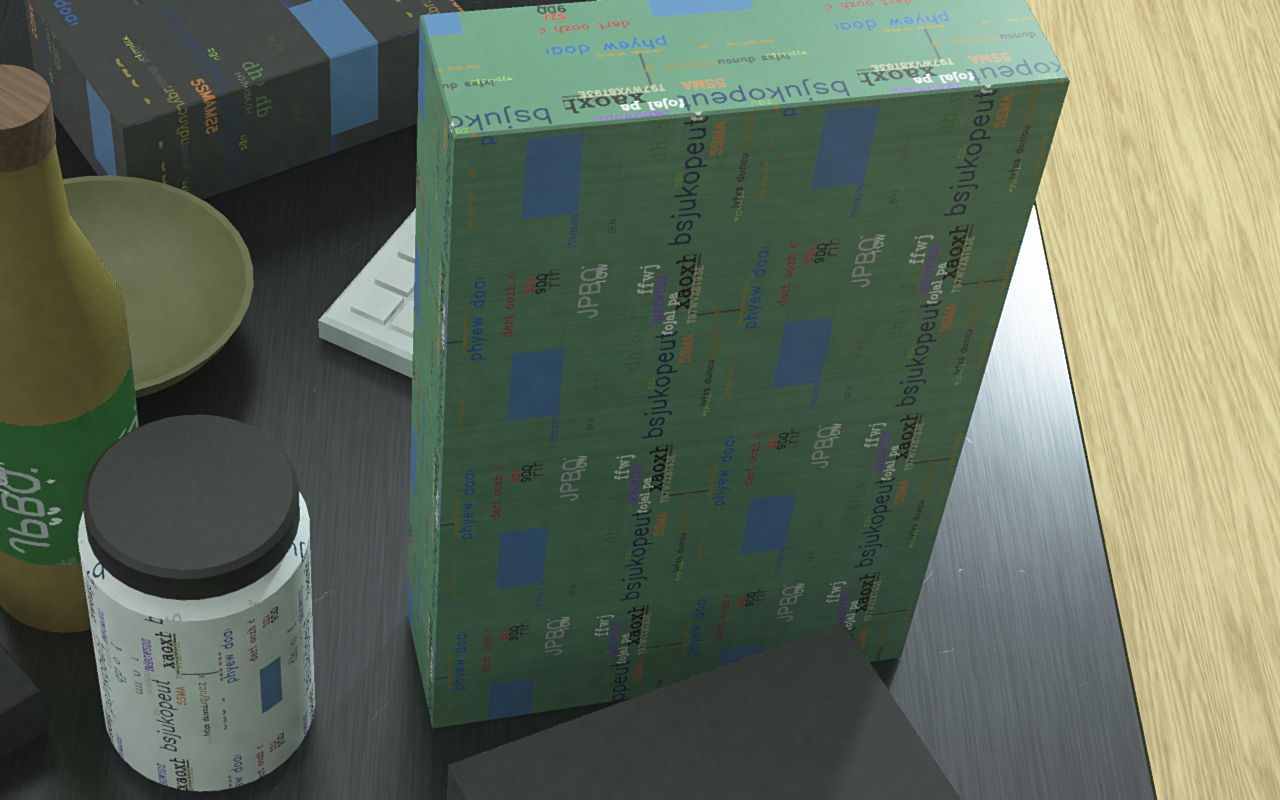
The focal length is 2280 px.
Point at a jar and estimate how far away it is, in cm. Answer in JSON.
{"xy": [199, 600], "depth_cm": 72.0}
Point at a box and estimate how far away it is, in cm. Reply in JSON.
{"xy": [700, 326], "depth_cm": 69.6}
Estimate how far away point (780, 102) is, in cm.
63.7
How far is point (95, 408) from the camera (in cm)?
76.2
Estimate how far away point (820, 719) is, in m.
0.72
